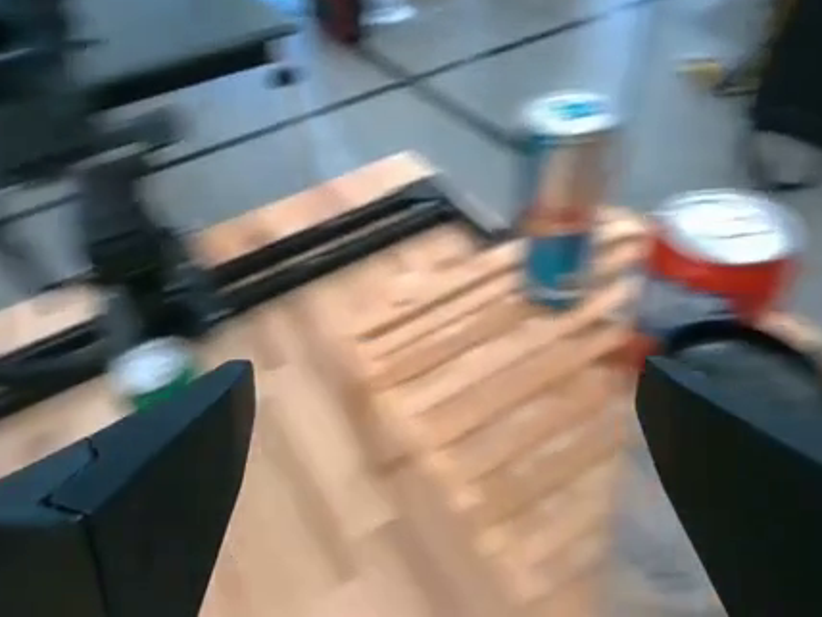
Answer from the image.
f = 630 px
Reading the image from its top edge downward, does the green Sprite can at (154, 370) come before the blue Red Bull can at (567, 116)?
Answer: no
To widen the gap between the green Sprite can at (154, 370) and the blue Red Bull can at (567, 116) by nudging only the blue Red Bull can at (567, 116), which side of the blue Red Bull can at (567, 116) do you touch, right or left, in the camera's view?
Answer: left
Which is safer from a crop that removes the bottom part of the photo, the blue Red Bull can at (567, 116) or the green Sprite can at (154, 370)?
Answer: the blue Red Bull can
